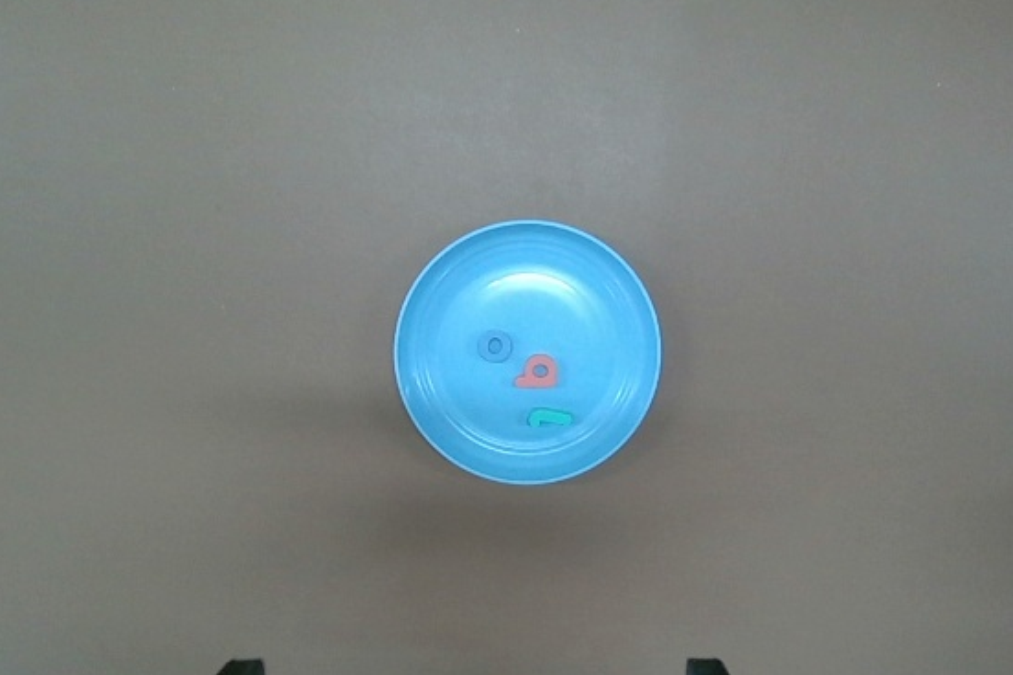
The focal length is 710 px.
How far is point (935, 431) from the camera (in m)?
0.57
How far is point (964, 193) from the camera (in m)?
0.53
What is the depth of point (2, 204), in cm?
51.9
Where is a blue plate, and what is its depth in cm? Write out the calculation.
Location: (527, 332)
Endpoints: (395, 352), (659, 352)
Size in pixels = 659 - 395 = 264 px
Physical size ≈ 19.6 cm
Distance = focal length * physical size / size in pixels = 710 * 19.6 / 264 = 52.7 cm
